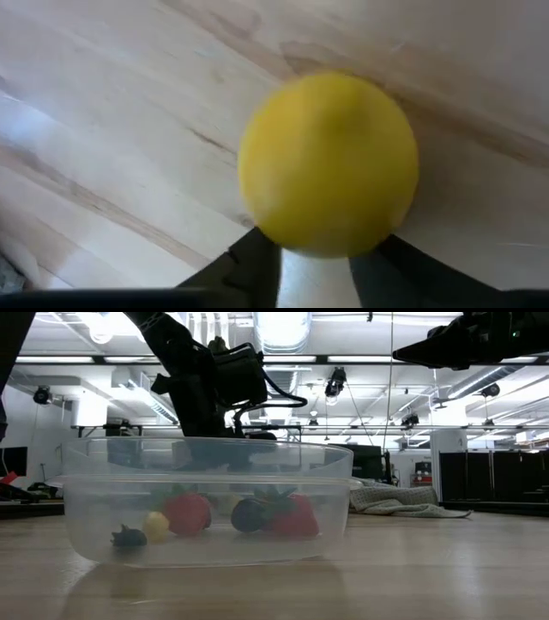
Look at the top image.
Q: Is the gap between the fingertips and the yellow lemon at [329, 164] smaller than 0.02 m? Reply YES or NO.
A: NO
